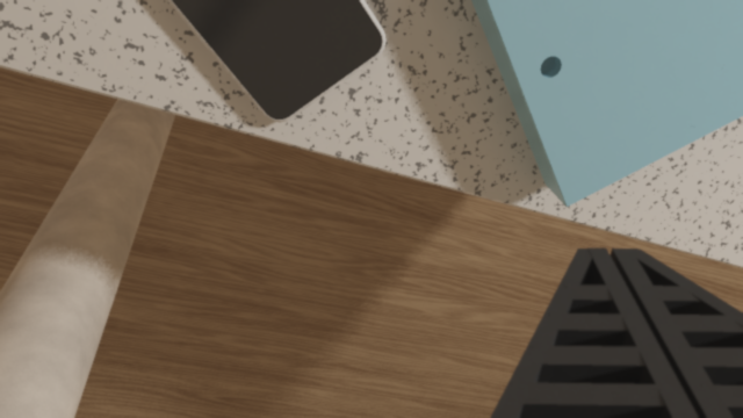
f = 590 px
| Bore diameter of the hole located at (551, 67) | 1.1 centimeters |
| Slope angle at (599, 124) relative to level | 0 deg |
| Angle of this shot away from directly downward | 31 deg |
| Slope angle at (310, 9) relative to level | 0 deg |
